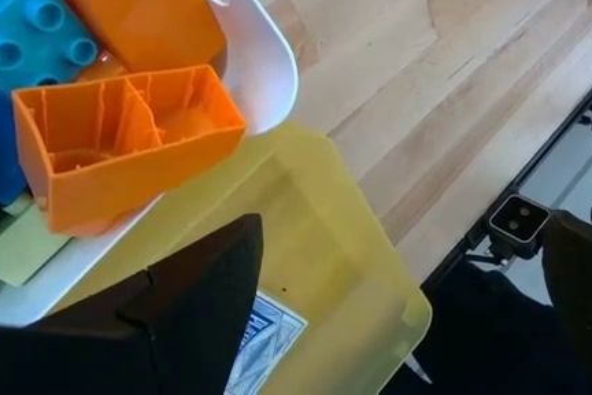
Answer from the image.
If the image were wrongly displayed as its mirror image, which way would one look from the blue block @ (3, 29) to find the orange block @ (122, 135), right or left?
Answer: left
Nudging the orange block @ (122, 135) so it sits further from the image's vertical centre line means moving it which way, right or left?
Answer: left
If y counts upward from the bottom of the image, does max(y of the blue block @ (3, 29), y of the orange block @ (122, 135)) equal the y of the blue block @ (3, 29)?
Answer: yes
